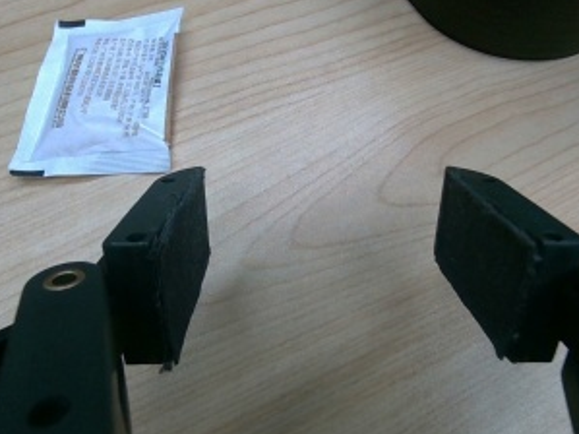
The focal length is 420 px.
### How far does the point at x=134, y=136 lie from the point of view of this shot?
about 13.1 cm

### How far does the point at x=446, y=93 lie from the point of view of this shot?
about 14.2 cm

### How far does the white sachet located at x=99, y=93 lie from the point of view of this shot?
about 13.7 cm

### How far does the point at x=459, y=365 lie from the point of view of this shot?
about 10.5 cm

